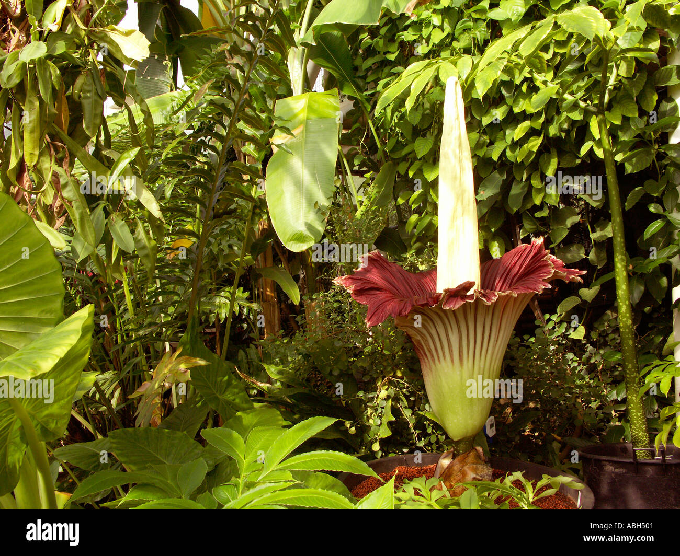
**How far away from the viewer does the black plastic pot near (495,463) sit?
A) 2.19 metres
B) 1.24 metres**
A

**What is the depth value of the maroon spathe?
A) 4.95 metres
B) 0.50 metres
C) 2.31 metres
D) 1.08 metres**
C

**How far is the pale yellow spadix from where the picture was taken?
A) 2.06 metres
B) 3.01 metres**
A

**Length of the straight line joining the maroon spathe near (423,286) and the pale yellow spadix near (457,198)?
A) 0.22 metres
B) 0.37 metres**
B

